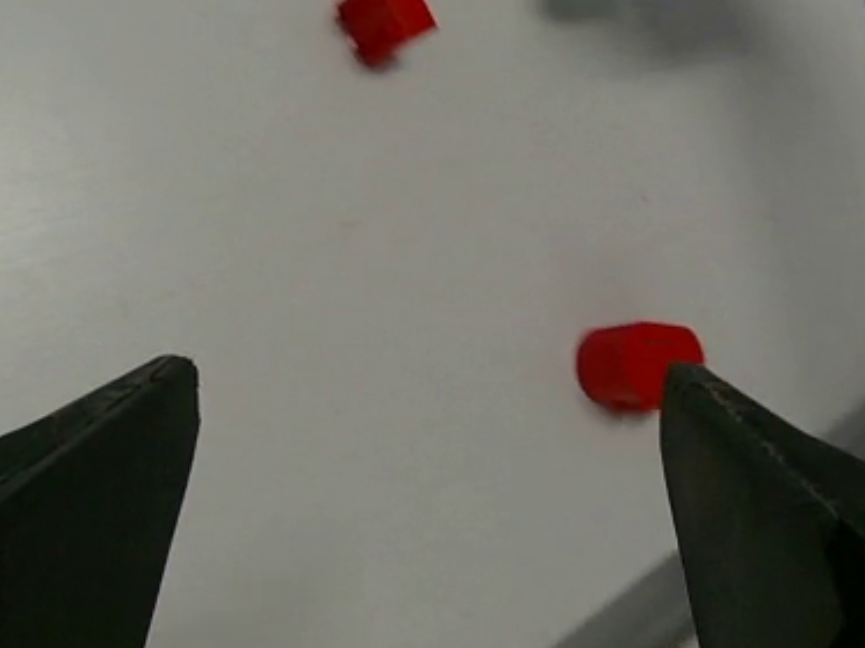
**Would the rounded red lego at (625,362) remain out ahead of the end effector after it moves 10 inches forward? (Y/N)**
N

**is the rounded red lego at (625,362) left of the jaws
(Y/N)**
N

